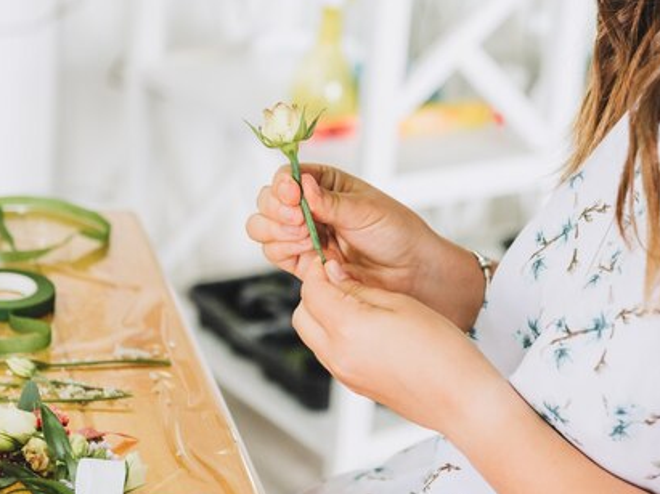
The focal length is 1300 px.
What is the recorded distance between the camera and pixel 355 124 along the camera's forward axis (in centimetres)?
230

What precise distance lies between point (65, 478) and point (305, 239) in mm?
282

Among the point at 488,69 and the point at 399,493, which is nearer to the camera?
the point at 399,493

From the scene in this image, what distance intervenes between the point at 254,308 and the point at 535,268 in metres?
1.48

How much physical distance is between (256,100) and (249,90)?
0.13 feet

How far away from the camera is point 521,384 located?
0.93 meters

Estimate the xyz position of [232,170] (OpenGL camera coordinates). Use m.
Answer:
(-0.19, 0.15, -2.54)

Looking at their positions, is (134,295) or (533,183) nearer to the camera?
(134,295)

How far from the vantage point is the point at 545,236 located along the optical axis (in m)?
1.02

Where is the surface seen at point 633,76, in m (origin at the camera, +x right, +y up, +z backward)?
(0.24, 0.14, -1.03)

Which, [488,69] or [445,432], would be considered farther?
[488,69]

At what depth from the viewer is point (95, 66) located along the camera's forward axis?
239cm

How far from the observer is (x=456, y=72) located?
237cm

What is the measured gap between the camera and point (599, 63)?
109 cm

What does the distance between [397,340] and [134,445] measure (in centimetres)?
22

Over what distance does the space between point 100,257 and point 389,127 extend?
0.79m

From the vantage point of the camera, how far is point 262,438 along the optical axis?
2453mm

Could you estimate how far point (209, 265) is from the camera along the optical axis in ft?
8.91

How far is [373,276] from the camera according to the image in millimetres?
1157

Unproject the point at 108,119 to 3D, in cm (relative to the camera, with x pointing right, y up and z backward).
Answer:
(-41, 24, -244)

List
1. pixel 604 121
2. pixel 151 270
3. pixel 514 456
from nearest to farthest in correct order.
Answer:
pixel 514 456 < pixel 604 121 < pixel 151 270

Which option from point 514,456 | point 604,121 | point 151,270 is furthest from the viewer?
point 151,270

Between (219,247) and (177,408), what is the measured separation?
168cm
